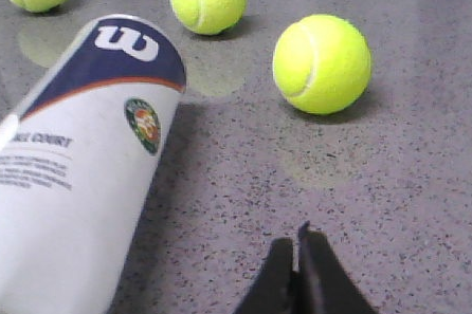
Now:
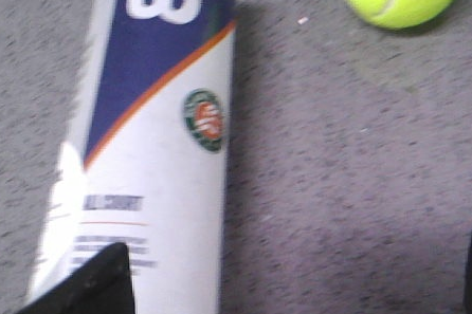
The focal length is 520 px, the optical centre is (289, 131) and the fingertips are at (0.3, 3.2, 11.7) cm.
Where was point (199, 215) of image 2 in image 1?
[122, 178]
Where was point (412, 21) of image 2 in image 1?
[330, 107]
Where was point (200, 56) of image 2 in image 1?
[150, 82]
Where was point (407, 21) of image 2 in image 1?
[326, 106]
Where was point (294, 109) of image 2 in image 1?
[224, 167]
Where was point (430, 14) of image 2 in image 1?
[345, 102]
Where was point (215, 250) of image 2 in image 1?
[131, 221]
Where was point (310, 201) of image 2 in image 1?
[229, 230]
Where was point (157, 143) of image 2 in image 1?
[97, 114]
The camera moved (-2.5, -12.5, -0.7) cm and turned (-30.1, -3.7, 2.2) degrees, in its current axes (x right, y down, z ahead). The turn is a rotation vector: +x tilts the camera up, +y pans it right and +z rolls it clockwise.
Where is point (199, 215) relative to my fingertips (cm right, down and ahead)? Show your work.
In image 1: (122, 178)
Lens distortion: small
Corrected for the turn = (122, 178) rotated by (30.1, 3.7, -2.2) degrees = (142, -102)
Parallax in y = -102 − 215 = -317 px
Pixels from centre = -102 − 131 = -233 px
Depth = (focal length × move down − pixels from centre × move ahead) / parallax = (520 × (-12.5) − (-233) × (-0.7)) / (-317) = (-6500 − 163.1) / (-317) = -6663.1 / (-317) = 21.0 cm
Right of the camera = (x − centre x) × depth / focal length = (199 − 289) × 21.0 / 520 = -3.6 cm
Down from the camera = (y − centre y) × depth / focal length = (215 − 131) × 21.0 / 520 = 3.4 cm
Offset = (right, down, depth) − fingertips = (-3.6, 3.4, 21.0) − (0.3, 3.2, 11.7) = (-3.9, 0.2, 9.3) cm
Would the fingertips close on that exact spot? no
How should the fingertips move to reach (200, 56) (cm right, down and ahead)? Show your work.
In image 1: (150, 82)
Lens distortion: small
Corrected for the turn = (150, 82) rotated by (30.1, 3.7, -2.2) degrees = (152, -229)
Parallax in y = -229 − 56 = -285 px
Pixels from centre = -229 − 131 = -360 px
Depth = (focal length × move down − pixels from centre × move ahead) / parallax = (520 × (-12.5) − (-360) × (-0.7)) / (-285) = (-6500 − 252) / (-285) = -6752 / (-285) = 23.7 cm
Right of the camera = (x − centre x) × depth / focal length = (200 − 289) × 23.7 / 520 = -4.1 cm
Down from the camera = (y − centre y) × depth / focal length = (56 − 131) × 23.7 / 520 = -3.4 cm
Offset = (right, down, depth) − fingertips = (-4.1, -3.4, 23.7) − (0.3, 3.2, 11.7) = (-4.4, -6.6, 12.0) cm
Would the fingertips close on that exact spot? no
